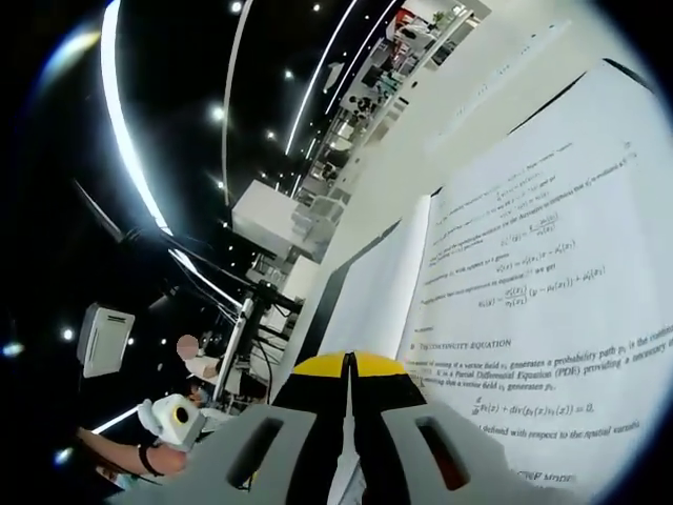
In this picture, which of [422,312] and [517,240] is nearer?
[517,240]

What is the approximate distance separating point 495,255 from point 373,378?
0.266ft

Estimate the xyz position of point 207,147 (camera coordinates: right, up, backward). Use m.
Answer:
(-2.146, 1.718, -2.691)

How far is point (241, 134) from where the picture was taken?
3.250 metres

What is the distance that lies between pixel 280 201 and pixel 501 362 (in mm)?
4873

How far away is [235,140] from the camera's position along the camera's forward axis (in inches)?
126.52

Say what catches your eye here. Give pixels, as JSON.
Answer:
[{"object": "printed page", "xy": [536, 274]}]

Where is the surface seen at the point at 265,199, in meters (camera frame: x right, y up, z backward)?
(-1.714, 1.258, -4.496)

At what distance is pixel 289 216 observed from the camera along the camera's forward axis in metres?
4.428

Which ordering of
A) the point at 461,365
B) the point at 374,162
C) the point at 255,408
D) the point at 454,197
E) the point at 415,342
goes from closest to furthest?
the point at 255,408 < the point at 461,365 < the point at 415,342 < the point at 454,197 < the point at 374,162

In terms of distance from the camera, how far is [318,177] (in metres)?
4.717

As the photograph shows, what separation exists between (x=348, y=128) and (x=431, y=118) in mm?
5008

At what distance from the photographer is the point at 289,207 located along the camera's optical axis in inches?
177.60

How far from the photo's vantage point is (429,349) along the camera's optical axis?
0.104m

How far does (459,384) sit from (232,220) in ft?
16.836

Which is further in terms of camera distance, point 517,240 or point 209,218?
point 209,218

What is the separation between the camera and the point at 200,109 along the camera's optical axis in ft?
6.603

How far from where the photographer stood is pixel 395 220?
27.5cm
